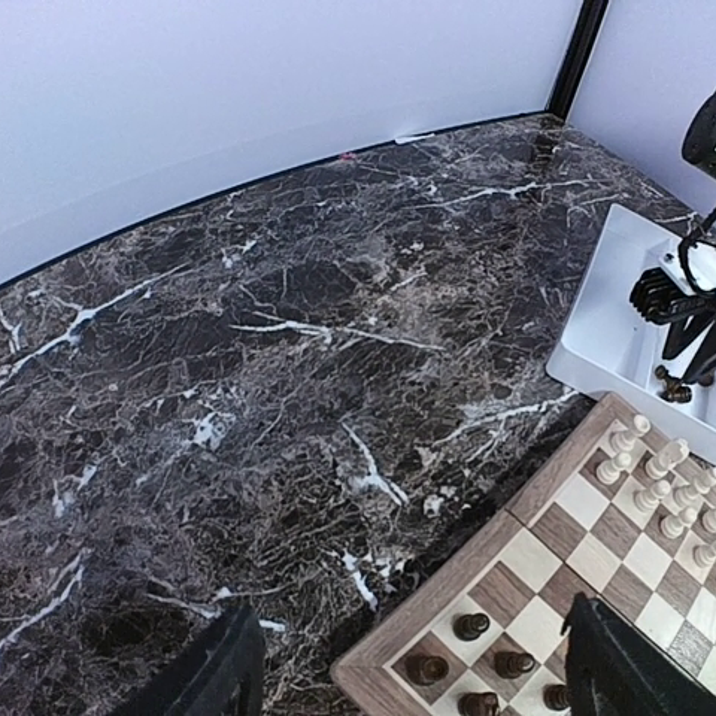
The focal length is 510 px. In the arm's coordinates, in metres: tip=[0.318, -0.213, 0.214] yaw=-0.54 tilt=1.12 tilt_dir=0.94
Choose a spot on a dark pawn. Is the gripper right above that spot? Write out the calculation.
Dark pawn: pixel (470, 627)
Going straight down, the gripper lands at: (354, 683)
Error right in the picture ≈ 0.062 m
Error up in the picture ≈ 0.031 m
Picture right, in the arm's axes = (cos(yaw), sin(yaw)) = (cos(-0.54), sin(-0.54)) = (0.858, -0.514)
Picture up, in the arm's axes = (-sin(yaw), cos(yaw)) = (0.514, 0.858)
Move = error right × picture right + error up × picture up = 0.062 × (0.858, -0.514) + 0.031 × (0.514, 0.858) = (0.069, -0.005) m
New position = tip + move = (0.318, -0.213) + (0.069, -0.005) = (0.387, -0.218) m
Length of the move = √(0.069² + (-0.005)²) = 0.069 m
Lined up (within 0.02 m)? 0.069 ≥ 0.02, so no
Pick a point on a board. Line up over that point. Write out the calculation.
Board: pixel (570, 536)
Going straight down, the gripper lands at: (354, 683)
Error right in the picture ≈ 0.132 m
Error up in the picture ≈ 0.086 m
Picture right, in the arm's axes = (cos(yaw), sin(yaw)) = (cos(-0.54), sin(-0.54)) = (0.858, -0.514)
Picture up, in the arm's axes = (-sin(yaw), cos(yaw)) = (0.514, 0.858)
Move = error right × picture right + error up × picture up = 0.132 × (0.858, -0.514) + 0.086 × (0.514, 0.858) = (0.157, 0.006) m
New position = tip + move = (0.318, -0.213) + (0.157, 0.006) = (0.475, -0.207) m
Length of the move = √(0.157² + 0.006²) = 0.157 m
Lined up before moving (within 0.02 m)? 0.157 ≥ 0.02, so no
